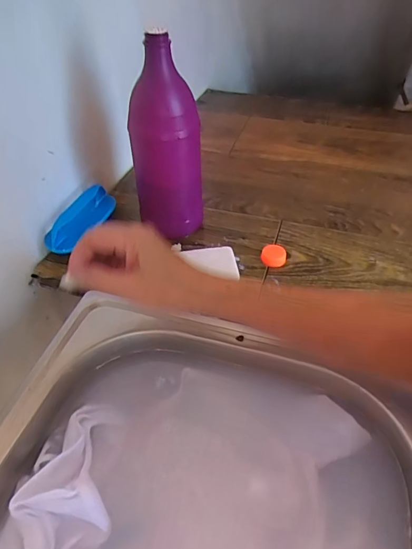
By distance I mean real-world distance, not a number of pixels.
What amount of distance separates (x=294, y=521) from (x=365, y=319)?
18.5 cm

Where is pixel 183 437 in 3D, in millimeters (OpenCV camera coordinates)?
(-22, 158, 395)

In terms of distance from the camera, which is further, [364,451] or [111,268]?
[364,451]

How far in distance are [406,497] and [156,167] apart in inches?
16.74

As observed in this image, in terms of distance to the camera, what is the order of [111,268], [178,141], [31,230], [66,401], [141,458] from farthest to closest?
[31,230] > [178,141] > [66,401] > [141,458] > [111,268]

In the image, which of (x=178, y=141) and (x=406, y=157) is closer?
(x=178, y=141)

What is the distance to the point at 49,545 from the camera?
324 mm

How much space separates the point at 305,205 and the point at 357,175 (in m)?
0.146

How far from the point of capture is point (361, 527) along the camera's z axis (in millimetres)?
349

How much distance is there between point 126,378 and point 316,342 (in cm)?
21.4

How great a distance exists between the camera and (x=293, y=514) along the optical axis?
35.6 cm

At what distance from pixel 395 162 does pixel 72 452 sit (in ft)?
2.254

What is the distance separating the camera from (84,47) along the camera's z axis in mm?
524

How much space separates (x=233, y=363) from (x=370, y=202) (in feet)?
1.189

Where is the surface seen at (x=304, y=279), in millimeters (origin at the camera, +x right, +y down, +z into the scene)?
(124, 6, 514)

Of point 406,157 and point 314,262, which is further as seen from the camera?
point 406,157

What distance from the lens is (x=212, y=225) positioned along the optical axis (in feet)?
1.934

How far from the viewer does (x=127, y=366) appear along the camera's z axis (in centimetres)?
46.4

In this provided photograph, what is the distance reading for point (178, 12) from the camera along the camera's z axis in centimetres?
110.8

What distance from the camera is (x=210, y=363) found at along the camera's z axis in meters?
0.466

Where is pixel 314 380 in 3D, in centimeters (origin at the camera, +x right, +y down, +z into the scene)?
(11.6, 11.3, 43.4)

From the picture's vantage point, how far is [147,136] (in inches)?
18.16

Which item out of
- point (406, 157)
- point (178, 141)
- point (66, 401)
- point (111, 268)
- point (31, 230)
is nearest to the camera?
point (111, 268)
